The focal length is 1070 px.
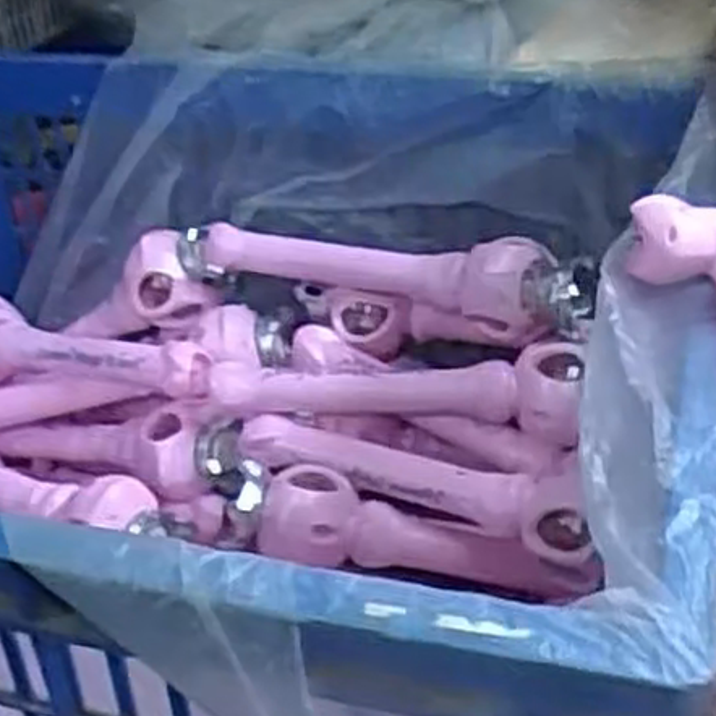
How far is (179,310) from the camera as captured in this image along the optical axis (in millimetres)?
1028

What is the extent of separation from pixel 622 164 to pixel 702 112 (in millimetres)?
113

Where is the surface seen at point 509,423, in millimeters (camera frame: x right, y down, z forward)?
(128, 55, 904)

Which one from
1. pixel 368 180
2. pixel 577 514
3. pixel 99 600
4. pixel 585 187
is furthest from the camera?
pixel 368 180

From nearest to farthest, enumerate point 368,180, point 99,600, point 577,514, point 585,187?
1. point 99,600
2. point 577,514
3. point 585,187
4. point 368,180

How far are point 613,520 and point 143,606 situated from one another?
19.4 centimetres

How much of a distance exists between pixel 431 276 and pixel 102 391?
32.4 centimetres

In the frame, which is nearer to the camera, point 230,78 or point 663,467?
point 663,467

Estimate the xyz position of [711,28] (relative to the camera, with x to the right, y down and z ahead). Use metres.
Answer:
(0.297, -0.277, 0.867)

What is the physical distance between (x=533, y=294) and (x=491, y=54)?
221mm

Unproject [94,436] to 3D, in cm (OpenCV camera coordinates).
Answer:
(-24.8, 7.3, 103.4)

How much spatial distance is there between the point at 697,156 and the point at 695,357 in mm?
201

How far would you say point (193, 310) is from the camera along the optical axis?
1.025m

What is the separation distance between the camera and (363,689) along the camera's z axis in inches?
17.37

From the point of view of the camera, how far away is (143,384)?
0.989 m

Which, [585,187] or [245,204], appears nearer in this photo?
[585,187]

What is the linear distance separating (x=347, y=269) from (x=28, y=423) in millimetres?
353

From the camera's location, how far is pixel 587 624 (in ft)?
1.292

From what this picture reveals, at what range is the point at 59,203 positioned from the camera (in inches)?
43.85

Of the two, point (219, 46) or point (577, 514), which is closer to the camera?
point (577, 514)

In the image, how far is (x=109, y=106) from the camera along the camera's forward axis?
101.5cm

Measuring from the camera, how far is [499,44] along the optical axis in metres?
0.909

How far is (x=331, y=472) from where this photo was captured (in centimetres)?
89.1
